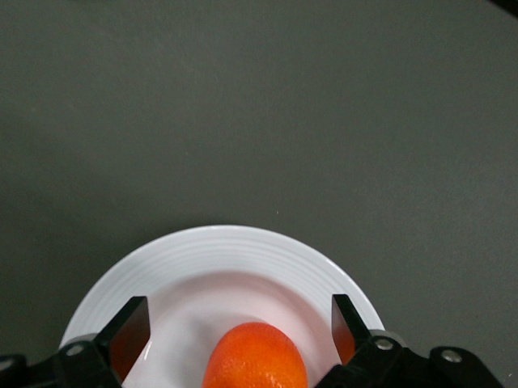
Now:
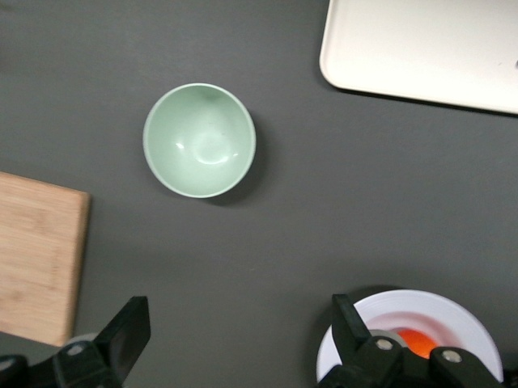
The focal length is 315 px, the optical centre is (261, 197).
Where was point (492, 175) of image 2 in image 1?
[481, 105]
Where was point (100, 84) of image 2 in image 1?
out of view
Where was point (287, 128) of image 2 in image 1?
out of view
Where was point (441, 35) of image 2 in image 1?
out of view
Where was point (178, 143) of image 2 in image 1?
out of view
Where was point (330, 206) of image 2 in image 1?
[215, 54]
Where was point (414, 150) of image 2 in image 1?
[379, 20]
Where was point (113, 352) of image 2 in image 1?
on the gripper
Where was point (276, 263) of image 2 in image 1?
[85, 116]
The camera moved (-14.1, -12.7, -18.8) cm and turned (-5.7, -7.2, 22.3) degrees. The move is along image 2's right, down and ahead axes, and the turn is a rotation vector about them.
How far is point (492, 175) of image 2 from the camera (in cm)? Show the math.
In image 1: (481, 105)
Lens distortion: small
Without the rotation = (481, 105) rotated by (5.7, 7.2, -22.3) degrees = (490, -39)
Shift in y = -39 - 175 = -214 px
Pixels from centre = -39 - 197 = -236 px
Depth = (focal length · move down - pixels from centre · move ahead) / shift = (315 · (-12.7) - (-236) · (-18.8)) / (-214) = (-4000.5 - 4436.8) / (-214) = -8437.3 / (-214) = 39.4 cm
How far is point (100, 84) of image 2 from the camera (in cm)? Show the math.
In image 1: out of view, so can't triangulate
Depth by eye ≈ 43.2 cm
